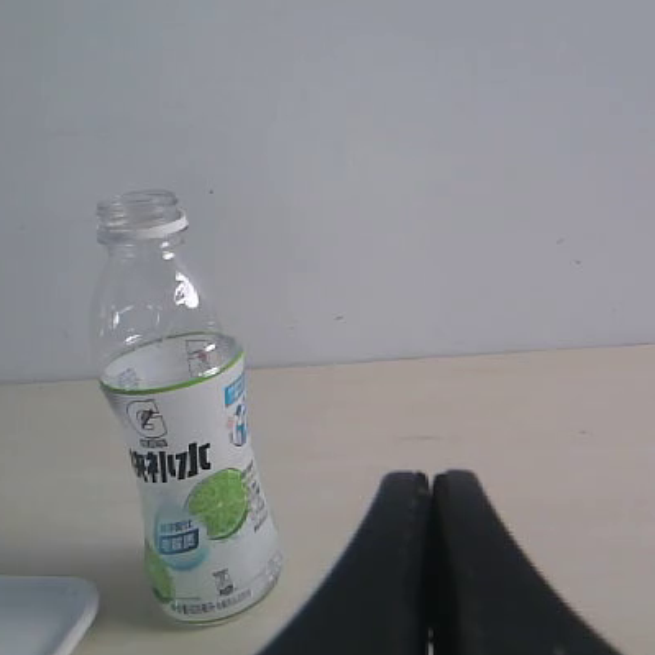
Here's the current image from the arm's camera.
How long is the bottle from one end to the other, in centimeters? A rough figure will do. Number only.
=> 23
